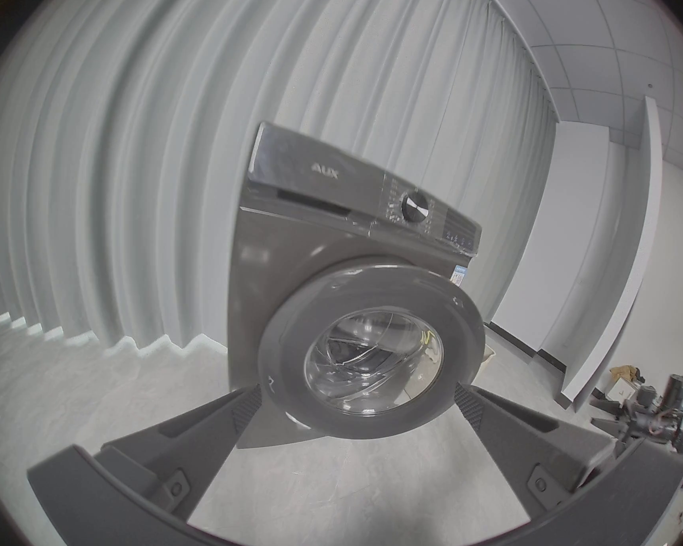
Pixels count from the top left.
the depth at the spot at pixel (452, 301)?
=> Around 32.4 cm.
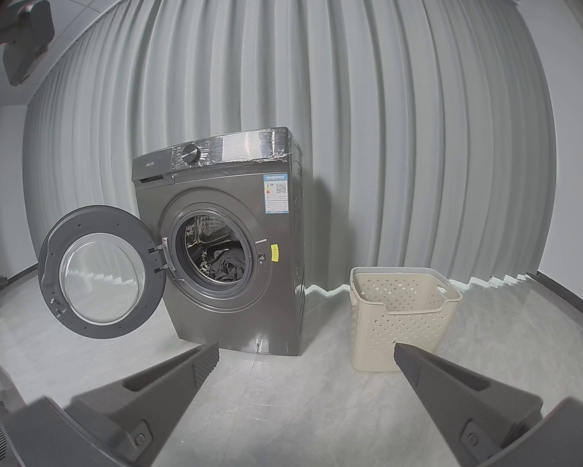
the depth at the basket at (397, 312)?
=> Around 50.2 cm.
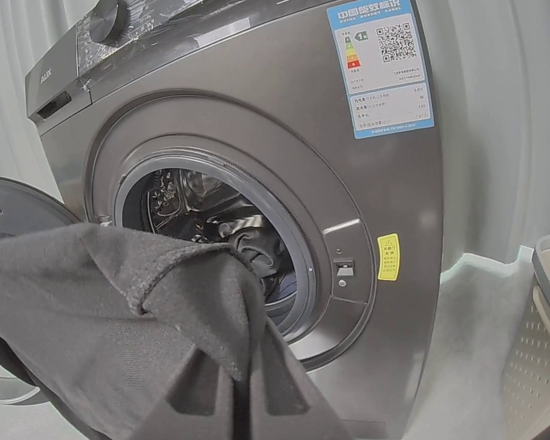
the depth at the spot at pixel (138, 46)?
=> Around 21.9 cm.
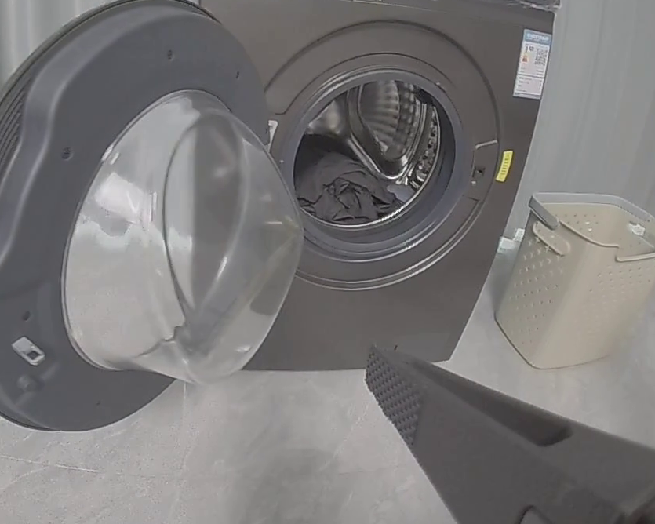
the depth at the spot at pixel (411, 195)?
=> Around 83.8 cm.
